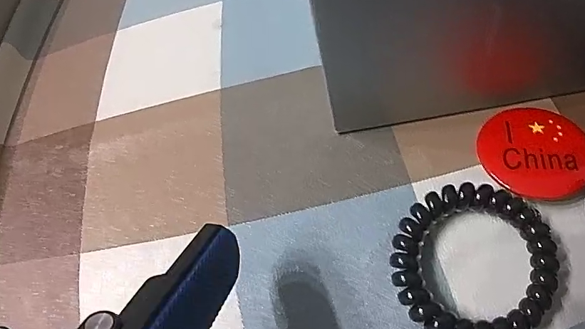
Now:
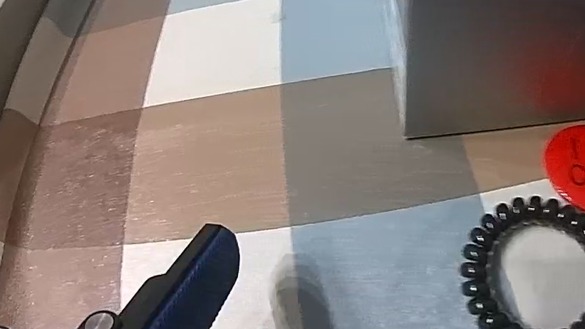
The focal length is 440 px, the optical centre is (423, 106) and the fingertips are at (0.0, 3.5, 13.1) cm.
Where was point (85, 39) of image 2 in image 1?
[44, 60]
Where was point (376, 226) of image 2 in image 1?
[309, 220]
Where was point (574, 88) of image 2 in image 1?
[504, 70]
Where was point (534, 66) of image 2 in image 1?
[455, 50]
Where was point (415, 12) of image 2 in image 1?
[320, 4]
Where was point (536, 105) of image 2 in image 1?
[467, 90]
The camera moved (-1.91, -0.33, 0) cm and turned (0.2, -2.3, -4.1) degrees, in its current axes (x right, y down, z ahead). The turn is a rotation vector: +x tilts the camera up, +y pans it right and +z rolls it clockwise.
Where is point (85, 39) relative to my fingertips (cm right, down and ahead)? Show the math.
Match in image 1: (44, 60)
Lens distortion: too large to triangulate
Depth ≈ 18.8 cm
Right of the camera ≈ -18.7 cm
Down from the camera ≈ -3.7 cm
From the fingertips = (right, down, depth) - fingertips = (-18.7, -3.7, 18.8) - (0.0, 3.5, 13.1) = (-18.7, -7.2, 5.7) cm
Would the fingertips close on that exact spot? no
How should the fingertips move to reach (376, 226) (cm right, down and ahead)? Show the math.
Match in image 1: (309, 220)
Lens distortion: too large to triangulate
Depth ≈ 13.8 cm
Right of the camera = (x - centre x) · depth / focal length = (376 - 423) · 13.8 / 440 = -1.5 cm
Down from the camera = (y - centre y) · depth / focal length = (226 - 106) · 13.8 / 440 = 3.8 cm
From the fingertips = (right, down, depth) - fingertips = (-1.5, 3.8, 13.8) - (0.0, 3.5, 13.1) = (-1.5, 0.3, 0.7) cm
Would the fingertips close on that exact spot? maybe
